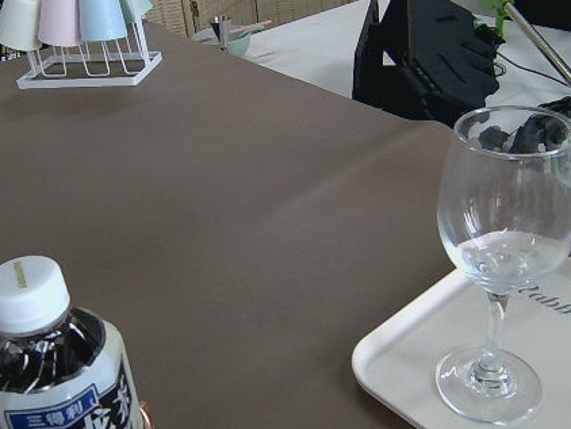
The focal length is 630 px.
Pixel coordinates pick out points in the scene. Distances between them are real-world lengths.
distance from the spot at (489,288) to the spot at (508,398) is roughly 0.10 metres
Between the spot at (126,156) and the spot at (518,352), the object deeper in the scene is the spot at (126,156).
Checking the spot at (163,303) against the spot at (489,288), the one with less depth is the spot at (489,288).
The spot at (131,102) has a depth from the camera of 0.97 metres.
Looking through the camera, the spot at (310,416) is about 0.44 metres away.
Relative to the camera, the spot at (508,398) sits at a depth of 0.44 metres.
